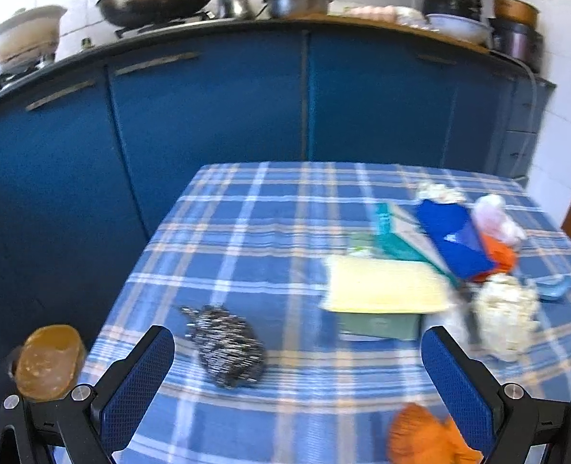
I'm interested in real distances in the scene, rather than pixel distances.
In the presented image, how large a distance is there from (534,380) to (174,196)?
641 mm

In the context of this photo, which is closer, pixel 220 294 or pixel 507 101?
pixel 220 294

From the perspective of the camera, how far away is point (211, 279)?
266mm

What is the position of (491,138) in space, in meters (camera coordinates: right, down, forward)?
(0.749, -0.351, 0.850)

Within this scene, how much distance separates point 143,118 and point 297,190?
1.089 feet

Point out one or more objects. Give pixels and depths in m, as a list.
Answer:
- steel wool scrubber [228,347]: 0.166 m
- plaid tablecloth [259,442]: 0.147 m
- crumpled orange wrapper [427,449]: 0.113 m

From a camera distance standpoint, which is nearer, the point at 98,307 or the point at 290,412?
the point at 290,412

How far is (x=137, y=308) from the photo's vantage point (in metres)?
0.24

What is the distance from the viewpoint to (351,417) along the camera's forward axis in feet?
0.52

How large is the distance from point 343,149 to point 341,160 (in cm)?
2.9

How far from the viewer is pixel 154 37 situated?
392 mm

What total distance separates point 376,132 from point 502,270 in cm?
52.8

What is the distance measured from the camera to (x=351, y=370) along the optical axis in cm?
18.5

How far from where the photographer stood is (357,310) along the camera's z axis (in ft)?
0.58

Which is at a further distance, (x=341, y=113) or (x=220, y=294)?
(x=341, y=113)

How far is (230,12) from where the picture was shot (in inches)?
28.46

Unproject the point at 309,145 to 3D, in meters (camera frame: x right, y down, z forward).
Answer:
(0.051, -0.194, 0.637)

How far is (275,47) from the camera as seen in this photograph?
48.8 cm
